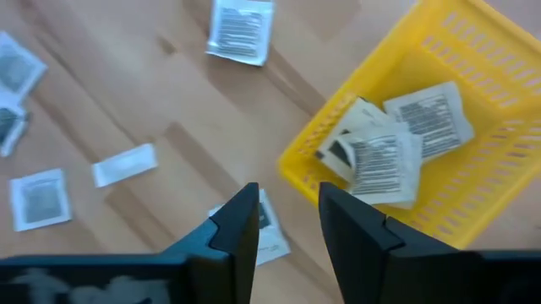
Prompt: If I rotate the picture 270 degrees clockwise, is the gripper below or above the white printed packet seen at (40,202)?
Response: Above.

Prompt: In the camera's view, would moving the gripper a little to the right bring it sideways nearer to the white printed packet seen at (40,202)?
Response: No.

